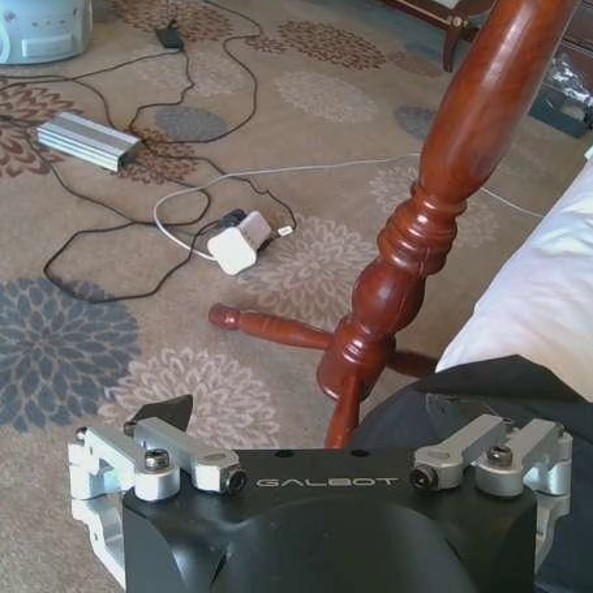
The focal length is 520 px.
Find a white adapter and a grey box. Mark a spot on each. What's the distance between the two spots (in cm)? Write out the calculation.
White adapter: at (236, 244), depth ≈ 119.4 cm
Grey box: at (93, 142), depth ≈ 143.3 cm
Difference across the image ≈ 52.3 cm
Depth difference = 143.3 - 119.4 = 23.9 cm
Total distance = √(difference across the image² + depth difference²) = √(52.3² + 23.9²) = 57.5 cm
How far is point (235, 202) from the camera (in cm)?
146.6
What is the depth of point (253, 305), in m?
1.198
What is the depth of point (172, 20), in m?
2.362
